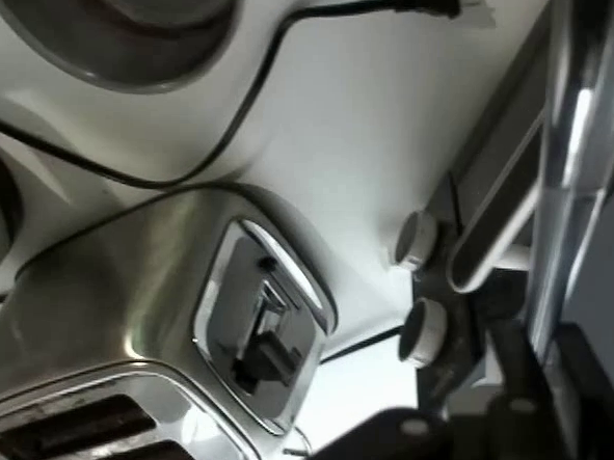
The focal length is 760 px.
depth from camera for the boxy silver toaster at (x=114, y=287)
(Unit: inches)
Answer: 22.3 in.
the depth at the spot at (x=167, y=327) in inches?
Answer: 19.7 in.
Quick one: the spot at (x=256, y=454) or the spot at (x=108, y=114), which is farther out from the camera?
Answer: The spot at (x=108, y=114).
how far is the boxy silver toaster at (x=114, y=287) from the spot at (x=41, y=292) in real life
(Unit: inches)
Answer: 3.9 in.
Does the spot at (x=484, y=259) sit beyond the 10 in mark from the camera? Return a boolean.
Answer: True
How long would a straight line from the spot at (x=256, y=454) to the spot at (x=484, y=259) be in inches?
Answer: 9.7 in.
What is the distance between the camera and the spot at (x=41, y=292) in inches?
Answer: 24.9 in.
